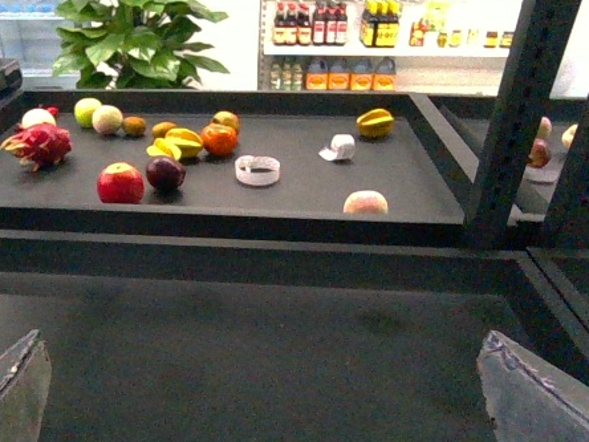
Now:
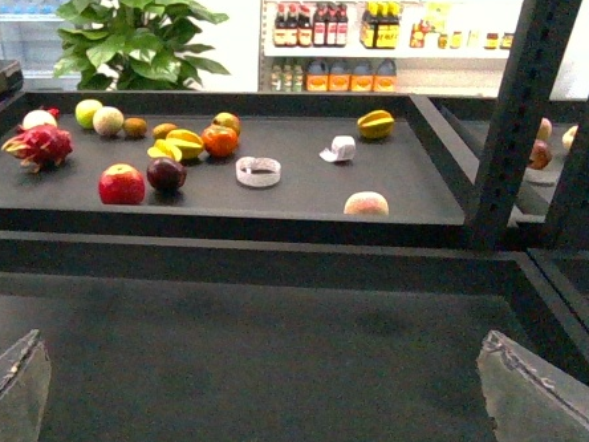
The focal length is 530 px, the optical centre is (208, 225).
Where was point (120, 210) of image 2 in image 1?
[119, 209]
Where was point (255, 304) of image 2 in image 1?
[254, 303]
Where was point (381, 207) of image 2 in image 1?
[380, 206]
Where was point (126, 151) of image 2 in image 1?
[125, 150]
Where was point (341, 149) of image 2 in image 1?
[341, 148]
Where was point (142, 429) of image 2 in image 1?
[141, 429]
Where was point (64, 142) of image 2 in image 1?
[63, 141]
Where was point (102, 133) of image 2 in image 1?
[101, 132]
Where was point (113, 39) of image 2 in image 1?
[112, 37]
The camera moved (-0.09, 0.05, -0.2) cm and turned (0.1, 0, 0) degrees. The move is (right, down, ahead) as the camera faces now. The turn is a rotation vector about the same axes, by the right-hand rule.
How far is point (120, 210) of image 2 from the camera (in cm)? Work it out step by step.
In image 1: (119, 209)
Lens distortion: small
With the camera's turn undone = (119, 209) rotated by (-0.1, 0, 0) degrees = (119, 210)
Parallax in x = 119 − 120 = -1 px, too small to triangulate
Estimated depth ≈ 89.0 cm
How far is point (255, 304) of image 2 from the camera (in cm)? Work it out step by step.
In image 1: (254, 303)
Lens distortion: small
With the camera's turn undone = (254, 303) rotated by (-0.1, 0, 0) degrees = (254, 304)
Parallax in x = 254 − 255 = -1 px, too small to triangulate
Estimated depth ≈ 78.6 cm
